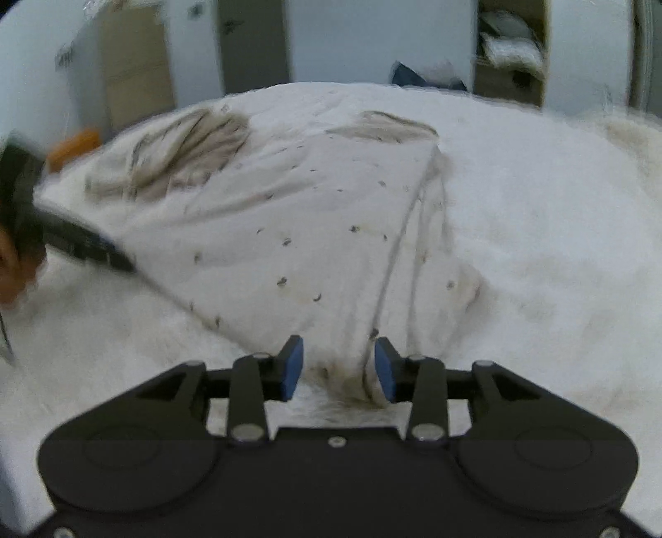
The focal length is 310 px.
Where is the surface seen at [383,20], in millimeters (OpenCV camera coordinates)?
(334, -1886, 1656)

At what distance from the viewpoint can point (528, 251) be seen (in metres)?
0.265

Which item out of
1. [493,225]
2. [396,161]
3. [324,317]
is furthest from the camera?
[396,161]

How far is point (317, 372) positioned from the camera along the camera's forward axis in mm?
177

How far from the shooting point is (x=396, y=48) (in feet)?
5.758

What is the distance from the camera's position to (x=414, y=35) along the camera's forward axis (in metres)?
1.628

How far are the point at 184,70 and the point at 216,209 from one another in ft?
6.236

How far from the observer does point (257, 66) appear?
1972 mm

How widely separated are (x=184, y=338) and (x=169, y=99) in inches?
56.78

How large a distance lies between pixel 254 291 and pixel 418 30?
2308mm

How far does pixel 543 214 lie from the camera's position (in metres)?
0.316

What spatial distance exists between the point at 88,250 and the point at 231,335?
0.161 m

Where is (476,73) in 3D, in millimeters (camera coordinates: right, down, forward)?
(856, -1263, 1463)

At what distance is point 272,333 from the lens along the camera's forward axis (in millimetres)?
196

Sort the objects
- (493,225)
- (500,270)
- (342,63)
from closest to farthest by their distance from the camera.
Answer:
(500,270) < (493,225) < (342,63)

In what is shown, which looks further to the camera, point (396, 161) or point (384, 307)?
point (396, 161)

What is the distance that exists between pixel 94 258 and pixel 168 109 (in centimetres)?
134.3

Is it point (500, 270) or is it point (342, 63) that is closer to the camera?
point (500, 270)

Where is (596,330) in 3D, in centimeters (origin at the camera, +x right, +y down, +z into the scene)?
(21.0, 4.4, 18.2)

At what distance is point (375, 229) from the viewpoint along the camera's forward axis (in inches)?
10.65

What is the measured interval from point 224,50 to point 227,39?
98 millimetres

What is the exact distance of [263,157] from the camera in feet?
1.295
